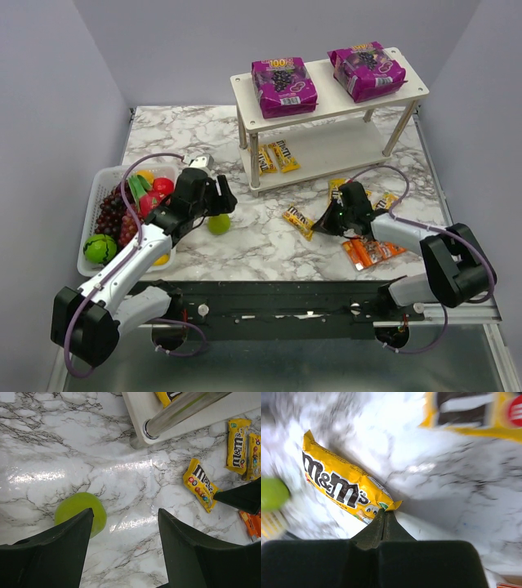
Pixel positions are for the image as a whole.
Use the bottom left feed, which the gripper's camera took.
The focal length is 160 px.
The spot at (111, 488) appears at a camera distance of 0.28 metres.
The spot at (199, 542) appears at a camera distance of 0.07 metres.
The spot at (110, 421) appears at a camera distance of 0.28 metres.
